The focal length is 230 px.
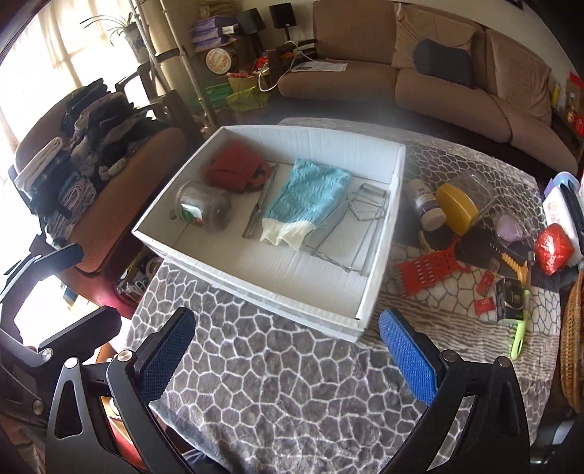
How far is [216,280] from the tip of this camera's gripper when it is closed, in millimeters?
173

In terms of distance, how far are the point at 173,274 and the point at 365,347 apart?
0.35 m

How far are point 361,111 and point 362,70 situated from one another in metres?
0.27

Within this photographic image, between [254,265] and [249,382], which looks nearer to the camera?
[249,382]

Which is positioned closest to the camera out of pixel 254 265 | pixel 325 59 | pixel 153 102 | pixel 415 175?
pixel 254 265

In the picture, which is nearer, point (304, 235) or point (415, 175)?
point (304, 235)

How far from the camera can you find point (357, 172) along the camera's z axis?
41.4 centimetres

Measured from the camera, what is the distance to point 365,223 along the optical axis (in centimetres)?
36.6

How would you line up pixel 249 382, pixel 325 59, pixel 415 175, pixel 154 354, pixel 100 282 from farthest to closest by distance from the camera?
pixel 325 59 → pixel 100 282 → pixel 415 175 → pixel 249 382 → pixel 154 354

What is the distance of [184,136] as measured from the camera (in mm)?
824

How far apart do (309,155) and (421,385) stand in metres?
0.44

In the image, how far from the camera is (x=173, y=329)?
0.280ft

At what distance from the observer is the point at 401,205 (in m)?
0.38

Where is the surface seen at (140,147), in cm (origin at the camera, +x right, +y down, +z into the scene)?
(-60.9, -39.4, 72.7)

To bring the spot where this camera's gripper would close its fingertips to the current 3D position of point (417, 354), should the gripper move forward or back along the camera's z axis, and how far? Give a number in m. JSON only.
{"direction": "back", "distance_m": 0.061}

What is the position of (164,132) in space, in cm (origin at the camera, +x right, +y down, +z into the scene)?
(-52.1, -46.2, 76.8)

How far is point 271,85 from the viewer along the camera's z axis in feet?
3.40

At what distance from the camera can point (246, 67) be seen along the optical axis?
127.3 cm

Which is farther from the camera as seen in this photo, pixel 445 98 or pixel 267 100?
pixel 267 100

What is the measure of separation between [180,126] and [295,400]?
40.22 inches

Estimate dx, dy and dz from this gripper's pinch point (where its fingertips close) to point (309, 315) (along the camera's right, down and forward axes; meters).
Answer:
(0.021, 0.035, 0.081)

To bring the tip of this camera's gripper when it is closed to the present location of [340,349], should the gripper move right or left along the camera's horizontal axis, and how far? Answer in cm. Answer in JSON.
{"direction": "right", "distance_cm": 6.9}

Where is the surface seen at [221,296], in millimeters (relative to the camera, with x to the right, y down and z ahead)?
(-106, 88, 346)

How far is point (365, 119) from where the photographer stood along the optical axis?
94.4 centimetres

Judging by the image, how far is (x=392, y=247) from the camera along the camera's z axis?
1.101ft

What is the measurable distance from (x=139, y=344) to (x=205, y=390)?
16.5 cm

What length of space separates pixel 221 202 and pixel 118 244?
0.58 meters
